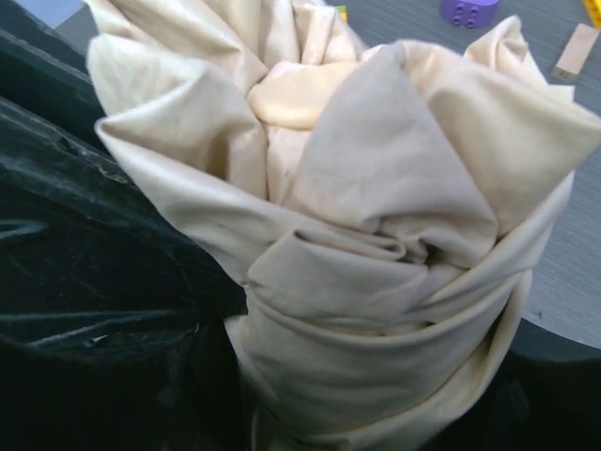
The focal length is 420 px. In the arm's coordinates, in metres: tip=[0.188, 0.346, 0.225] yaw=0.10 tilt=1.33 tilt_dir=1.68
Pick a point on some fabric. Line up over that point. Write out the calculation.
Fabric: pixel (358, 168)
Going straight down, the gripper lands at: (344, 267)
Error right in the image ≈ 0.006 m
Error up in the image ≈ -0.017 m, ignoring height (the point only appears above the landing spot because of the viewpoint)
Image right, in the arm's axes = (cos(yaw), sin(yaw)) = (cos(0.10), sin(0.10)) = (0.995, 0.100)
Image up, in the arm's axes = (-sin(yaw), cos(yaw)) = (-0.100, 0.995)
Move = error right × image right + error up × image up = 0.006 × (0.995, 0.100) + (-0.017) × (-0.100, 0.995) = (0.008, -0.016) m
Target = tip + move = (0.188, 0.346) + (0.008, -0.016) = (0.196, 0.330) m
Length of the move = √(0.008² + (-0.016)²) = 0.018 m
Lined up before moving (within 0.02 m)? 0.018 < 0.02, so yes
